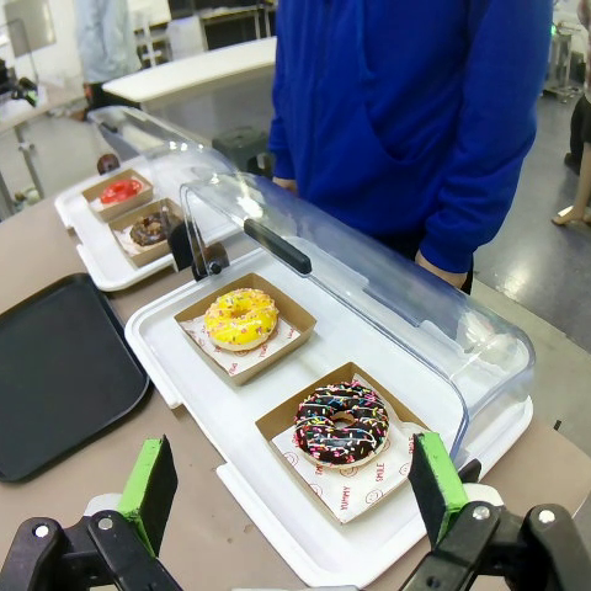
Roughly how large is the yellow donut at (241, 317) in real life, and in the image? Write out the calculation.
True span ≈ 9.1 cm
Edges: (209, 336), (273, 304)
Apparent span = √((273 - 209)² + (336 - 304)²) = 72 px
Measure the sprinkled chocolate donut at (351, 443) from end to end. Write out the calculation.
True span ≈ 9.3 cm
Edges: (294, 424), (388, 424)
Apparent span = 388 - 294 = 94 px
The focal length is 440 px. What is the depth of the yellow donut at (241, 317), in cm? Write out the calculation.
Depth = focal length · true span / apparent span = 440 · 9.1 / 72 = 55.6 cm
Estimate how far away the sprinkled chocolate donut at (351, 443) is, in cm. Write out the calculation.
Depth = focal length · true span / apparent span = 440 · 9.3 / 94 = 43.5 cm
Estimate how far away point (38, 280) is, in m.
0.70
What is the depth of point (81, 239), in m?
0.75
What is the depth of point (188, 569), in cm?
35.7
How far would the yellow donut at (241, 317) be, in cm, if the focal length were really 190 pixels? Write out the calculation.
Depth = focal length · true span / apparent span = 190 · 9.1 / 72 = 24.0 cm
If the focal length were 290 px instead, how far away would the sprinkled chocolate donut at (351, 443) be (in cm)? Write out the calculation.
Depth = focal length · true span / apparent span = 290 · 9.3 / 94 = 28.7 cm
